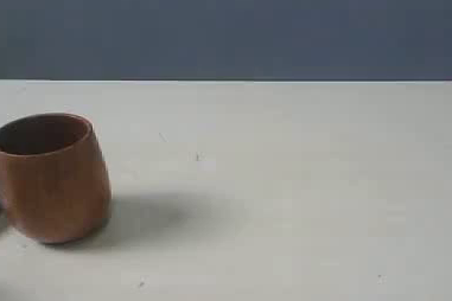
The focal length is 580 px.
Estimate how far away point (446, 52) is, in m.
0.894
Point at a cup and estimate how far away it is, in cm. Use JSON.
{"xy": [50, 171], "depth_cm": 37.9}
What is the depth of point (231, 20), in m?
0.867
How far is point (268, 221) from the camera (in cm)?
44.8
